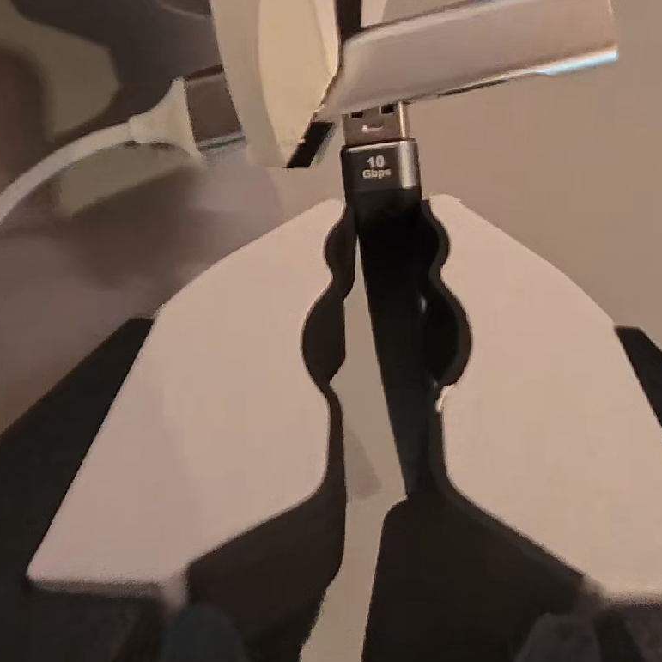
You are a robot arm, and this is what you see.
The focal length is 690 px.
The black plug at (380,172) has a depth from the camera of 0.13 meters.
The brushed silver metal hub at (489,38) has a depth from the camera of 0.12 meters.
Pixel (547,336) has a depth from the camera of 0.09 meters.
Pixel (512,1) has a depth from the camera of 0.12 meters.
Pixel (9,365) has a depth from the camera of 0.21 meters.
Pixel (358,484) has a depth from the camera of 0.25 meters.
